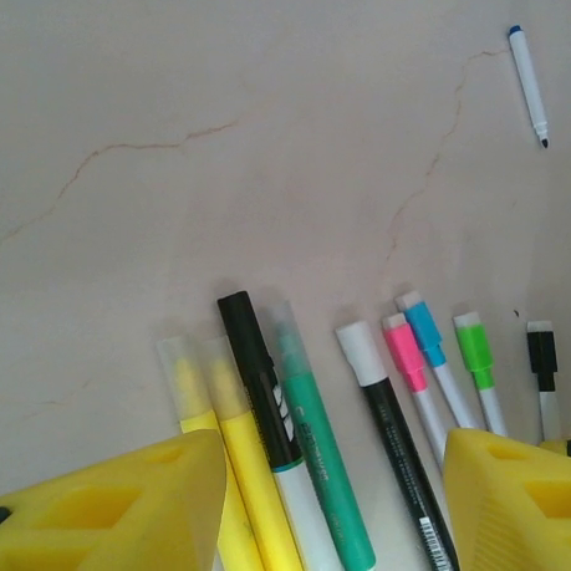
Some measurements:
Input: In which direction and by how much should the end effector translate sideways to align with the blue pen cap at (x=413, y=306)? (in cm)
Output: Right: 4.3 cm.
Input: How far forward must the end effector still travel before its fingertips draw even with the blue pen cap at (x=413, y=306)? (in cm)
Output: Around 15.7 cm.
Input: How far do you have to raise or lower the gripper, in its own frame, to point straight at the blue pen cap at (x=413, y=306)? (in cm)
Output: Down: 5.7 cm.
